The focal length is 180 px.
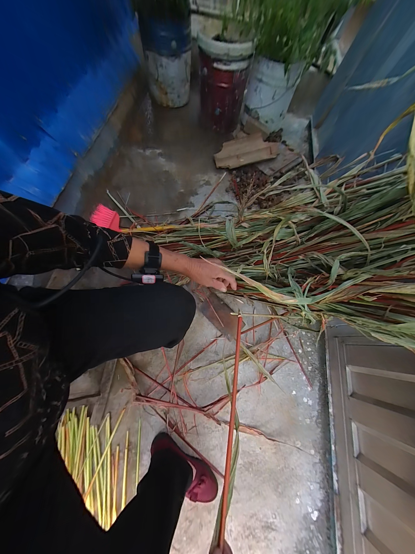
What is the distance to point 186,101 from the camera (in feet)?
4.694

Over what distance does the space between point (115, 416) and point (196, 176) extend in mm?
1207

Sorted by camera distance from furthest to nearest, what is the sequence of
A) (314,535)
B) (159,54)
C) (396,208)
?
1. (159,54)
2. (314,535)
3. (396,208)

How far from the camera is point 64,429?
1.915 feet

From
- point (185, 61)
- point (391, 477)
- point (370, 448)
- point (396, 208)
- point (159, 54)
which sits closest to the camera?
point (396, 208)

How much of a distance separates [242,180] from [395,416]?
112.7 cm

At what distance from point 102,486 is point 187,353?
1.471 feet

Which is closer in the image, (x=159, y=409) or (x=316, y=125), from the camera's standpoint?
(x=159, y=409)

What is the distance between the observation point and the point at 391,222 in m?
0.335

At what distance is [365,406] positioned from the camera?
0.504 meters

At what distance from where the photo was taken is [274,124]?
49.89 inches

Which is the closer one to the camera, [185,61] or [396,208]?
[396,208]

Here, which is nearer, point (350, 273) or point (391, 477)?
point (350, 273)

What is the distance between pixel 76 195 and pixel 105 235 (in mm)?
675

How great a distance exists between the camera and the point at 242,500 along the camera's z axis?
0.579 metres

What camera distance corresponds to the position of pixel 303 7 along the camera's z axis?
0.869 meters

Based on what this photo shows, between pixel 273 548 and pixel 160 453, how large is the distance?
0.441 m

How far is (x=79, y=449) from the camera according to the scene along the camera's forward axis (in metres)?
0.572

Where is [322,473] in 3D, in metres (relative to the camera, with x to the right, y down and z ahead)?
(0.381, 0.653, 0.592)

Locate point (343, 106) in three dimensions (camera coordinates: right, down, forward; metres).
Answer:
(0.712, -0.895, 0.935)

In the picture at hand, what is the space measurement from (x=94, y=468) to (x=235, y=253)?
842mm

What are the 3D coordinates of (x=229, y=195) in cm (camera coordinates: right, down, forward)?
(13.3, -48.6, 106.8)

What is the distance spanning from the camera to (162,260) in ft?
1.313
